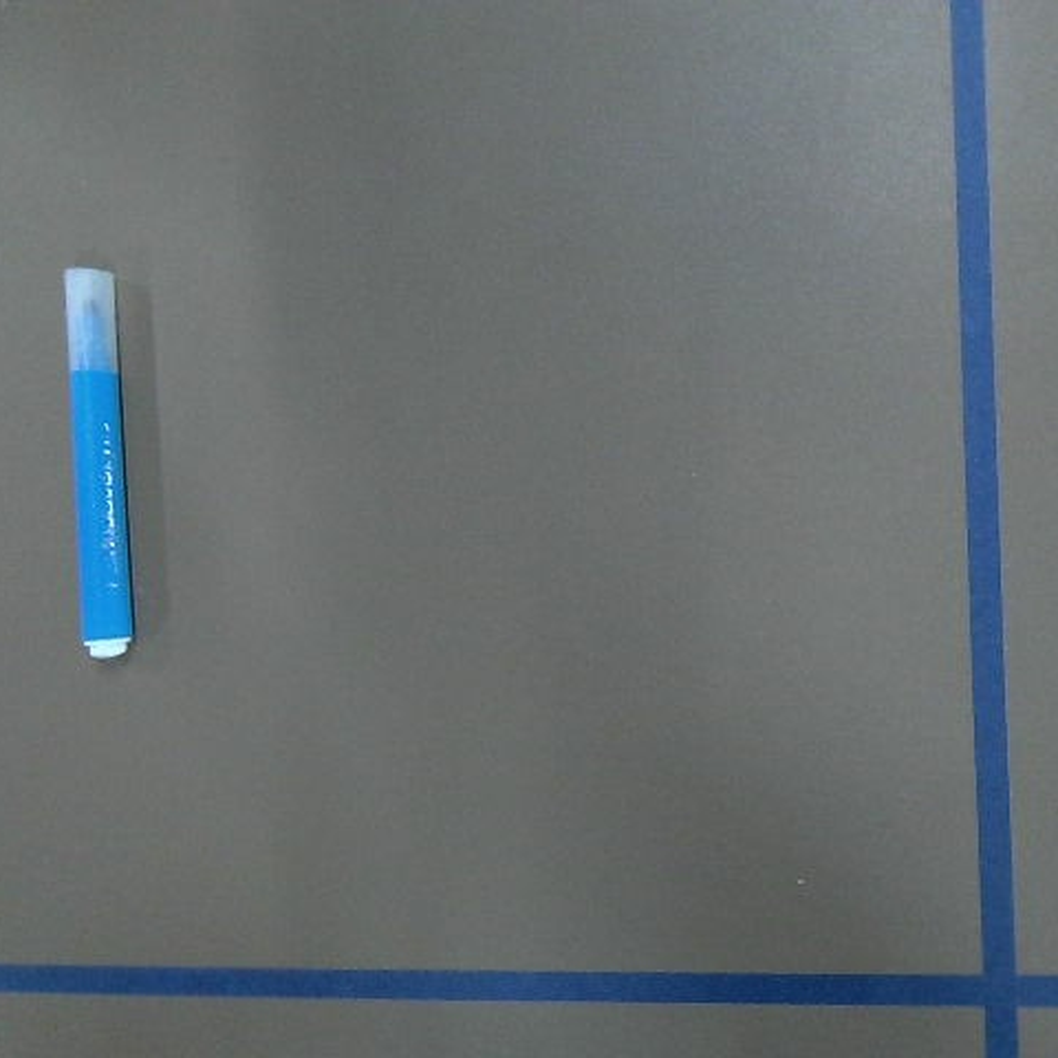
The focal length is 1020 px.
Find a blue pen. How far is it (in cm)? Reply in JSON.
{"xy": [89, 292], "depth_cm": 35.0}
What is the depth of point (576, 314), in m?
0.341
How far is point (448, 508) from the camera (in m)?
0.345
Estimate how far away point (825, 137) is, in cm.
33.3
